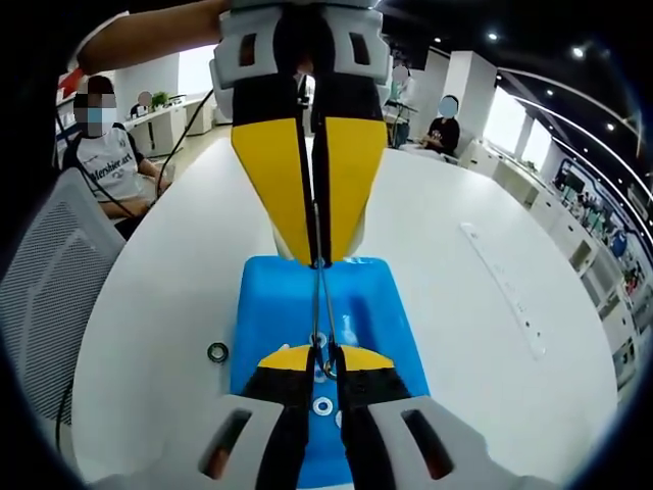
Question: At what distance from the camera does the spot at (427, 209) appear?
Answer: about 38.8 cm

Question: Which has the larger depth value, the loose washer at (216, 352) or the container at (264, 306)?
Answer: the container

Question: Depth estimate for the spot at (304, 384), please.
Answer: about 7.0 cm

Question: Estimate the real-world distance between the spot at (304, 384) and the loose washer at (216, 352).
Answer: about 12.5 cm

